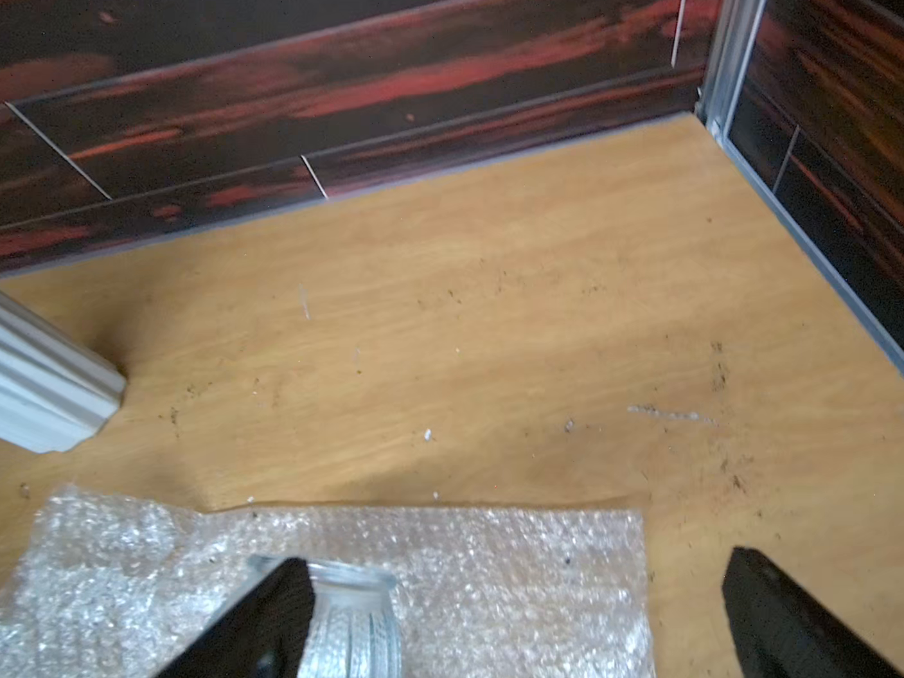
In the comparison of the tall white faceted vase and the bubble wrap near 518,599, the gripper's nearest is the bubble wrap.
